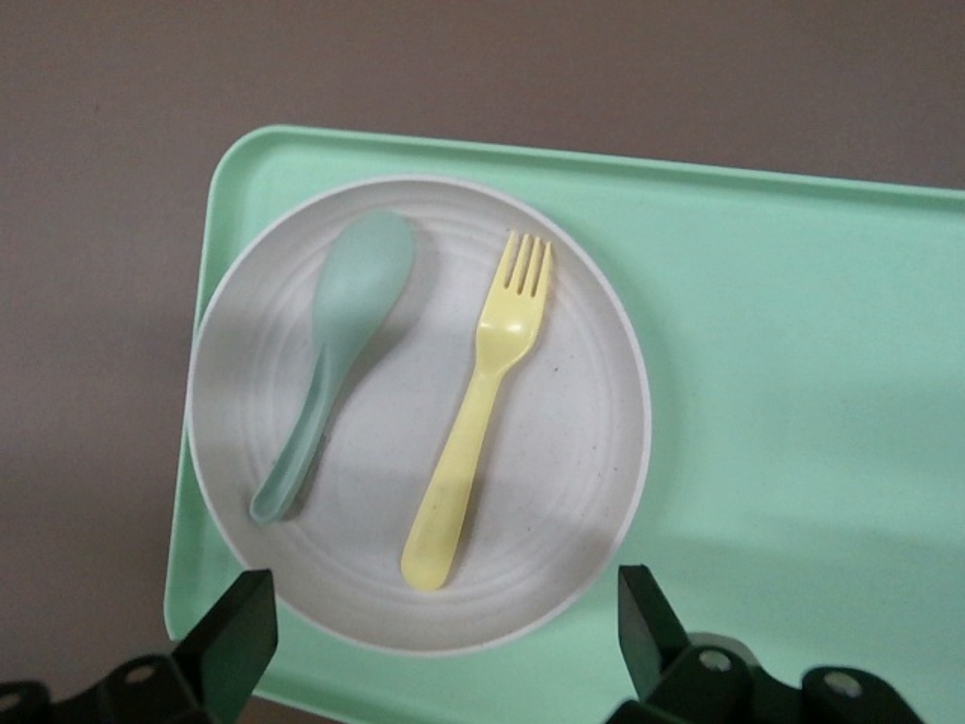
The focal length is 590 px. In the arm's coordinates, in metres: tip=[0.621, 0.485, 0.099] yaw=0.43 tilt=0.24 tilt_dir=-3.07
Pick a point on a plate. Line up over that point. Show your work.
Plate: at (561, 474)
Where the gripper would land: (506, 496)
Offset right in the image ≈ 0.024 m
Offset up in the image ≈ 0.010 m
Image right, in the arm's axes = (cos(yaw), sin(yaw)) = (cos(0.43), sin(0.43)) = (0.909, 0.417)
Image up, in the arm's axes = (-sin(yaw), cos(yaw)) = (-0.417, 0.909)
Move = offset right × image right + offset up × image up = 0.024 × (0.909, 0.417) + 0.010 × (-0.417, 0.909) = (0.018, 0.019) m
Target = tip + move = (0.621, 0.485) + (0.018, 0.019) = (0.639, 0.504) m
Distance to move = √(0.018² + 0.019²) = 0.026 m
Lined up before the move (within 0.02 m)? 0.026 ≥ 0.02, so no
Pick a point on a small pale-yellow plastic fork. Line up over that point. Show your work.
Small pale-yellow plastic fork: at (510, 317)
Where the gripper would land: (506, 496)
Offset right in the image ≈ 0.004 m
Offset up in the image ≈ 0.076 m
Image right, in the arm's axes = (cos(yaw), sin(yaw)) = (cos(0.43), sin(0.43)) = (0.909, 0.417)
Image up, in the arm's axes = (-sin(yaw), cos(yaw)) = (-0.417, 0.909)
Move = offset right × image right + offset up × image up = 0.004 × (0.909, 0.417) + 0.076 × (-0.417, 0.909) = (-0.028, 0.071) m
Target = tip + move = (0.621, 0.485) + (-0.028, 0.071) = (0.593, 0.556) m
Distance to move = √((-0.028)² + 0.071²) = 0.076 m
Lined up before the move (within 0.02 m)? 0.076 ≥ 0.02, so no
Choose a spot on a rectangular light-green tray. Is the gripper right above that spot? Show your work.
Rectangular light-green tray: at (795, 302)
Where the gripper would land: (506, 496)
Offset right in the image ≈ 0.116 m
Offset up in the image ≈ 0.081 m
Image right, in the arm's axes = (cos(yaw), sin(yaw)) = (cos(0.43), sin(0.43)) = (0.909, 0.417)
Image up, in the arm's axes = (-sin(yaw), cos(yaw)) = (-0.417, 0.909)
Move = offset right × image right + offset up × image up = 0.116 × (0.909, 0.417) + 0.081 × (-0.417, 0.909) = (0.072, 0.122) m
Target = tip + move = (0.621, 0.485) + (0.072, 0.122) = (0.693, 0.607) m
Distance to move = √(0.072² + 0.122²) = 0.142 m
Lined up (within 0.02 m)? 0.142 ≥ 0.02, so no
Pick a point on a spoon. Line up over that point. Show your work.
Spoon: at (367, 267)
Where the gripper would land: (506, 496)
Offset right in the image ≈ -0.051 m
Offset up in the image ≈ 0.096 m
Image right, in the arm's axes = (cos(yaw), sin(yaw)) = (cos(0.43), sin(0.43)) = (0.909, 0.417)
Image up, in the arm's axes = (-sin(yaw), cos(yaw)) = (-0.417, 0.909)
Move = offset right × image right + offset up × image up = -0.051 × (0.909, 0.417) + 0.096 × (-0.417, 0.909) = (-0.086, 0.066) m
Target = tip + move = (0.621, 0.485) + (-0.086, 0.066) = (0.535, 0.551) m
Distance to move = √((-0.086)² + 0.066²) = 0.108 m
Lined up before the move (within 0.02 m)? 0.108 ≥ 0.02, so no
